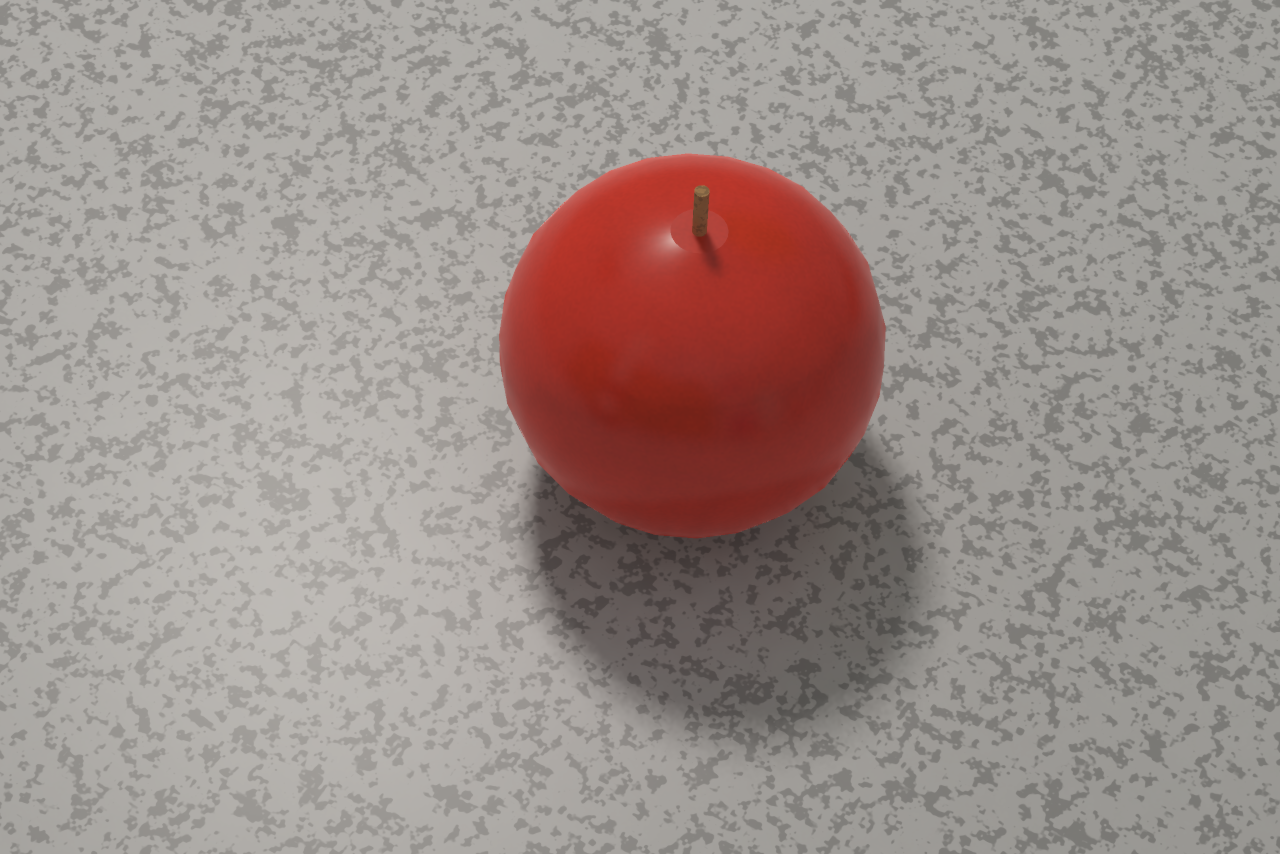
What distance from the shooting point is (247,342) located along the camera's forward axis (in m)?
0.552

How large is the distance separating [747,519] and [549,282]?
5.3cm

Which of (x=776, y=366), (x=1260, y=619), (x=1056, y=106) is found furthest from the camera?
(x=1056, y=106)

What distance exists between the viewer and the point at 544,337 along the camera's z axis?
49.3cm

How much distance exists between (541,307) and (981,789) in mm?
111

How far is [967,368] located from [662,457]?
0.291 ft

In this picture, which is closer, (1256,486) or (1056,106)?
(1256,486)

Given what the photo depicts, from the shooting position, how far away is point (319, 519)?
0.529 m

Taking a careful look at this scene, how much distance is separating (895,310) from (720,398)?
3.44 inches

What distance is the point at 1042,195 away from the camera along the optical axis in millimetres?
579

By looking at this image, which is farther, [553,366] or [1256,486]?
[1256,486]

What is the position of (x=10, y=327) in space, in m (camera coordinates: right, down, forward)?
(-0.119, -0.019, 0.553)

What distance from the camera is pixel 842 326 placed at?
49.2 centimetres

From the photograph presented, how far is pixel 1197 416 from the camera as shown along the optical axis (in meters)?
0.547

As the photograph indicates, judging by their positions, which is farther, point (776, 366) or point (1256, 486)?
point (1256, 486)

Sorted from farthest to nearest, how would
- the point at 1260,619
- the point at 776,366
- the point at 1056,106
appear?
1. the point at 1056,106
2. the point at 1260,619
3. the point at 776,366

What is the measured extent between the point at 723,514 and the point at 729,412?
0.89 inches

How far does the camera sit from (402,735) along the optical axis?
503 millimetres

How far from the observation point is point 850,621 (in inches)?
20.42

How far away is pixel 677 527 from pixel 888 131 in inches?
4.79

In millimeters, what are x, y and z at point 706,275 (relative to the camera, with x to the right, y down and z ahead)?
(11, -25, 485)

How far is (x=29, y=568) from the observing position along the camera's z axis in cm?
52.1

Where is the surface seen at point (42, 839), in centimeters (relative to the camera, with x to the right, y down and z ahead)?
(-10.0, 6.9, 48.9)
